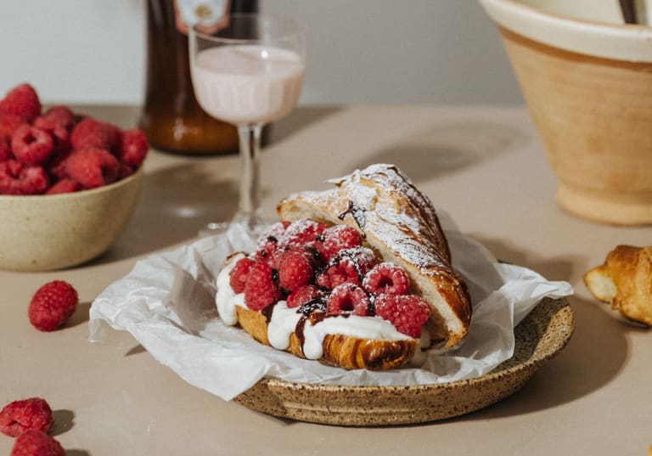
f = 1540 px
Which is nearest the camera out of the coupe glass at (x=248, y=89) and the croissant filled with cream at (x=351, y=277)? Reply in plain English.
Of the coupe glass at (x=248, y=89) and the croissant filled with cream at (x=351, y=277), nearest the camera position is the croissant filled with cream.

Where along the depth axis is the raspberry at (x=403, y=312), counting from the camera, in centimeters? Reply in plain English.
Seen from the camera, the raspberry at (x=403, y=312) lies at a depth of 72.8 cm.

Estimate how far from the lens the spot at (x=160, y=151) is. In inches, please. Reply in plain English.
The distance from the camera to the spot at (x=160, y=151) is 44.5 in.

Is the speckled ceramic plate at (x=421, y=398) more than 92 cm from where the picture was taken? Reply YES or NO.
NO

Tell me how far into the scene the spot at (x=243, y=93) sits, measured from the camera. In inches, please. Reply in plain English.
From where the picture was taken, the spot at (x=243, y=93) is about 37.9 in away.

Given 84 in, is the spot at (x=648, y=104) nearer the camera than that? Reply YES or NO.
YES

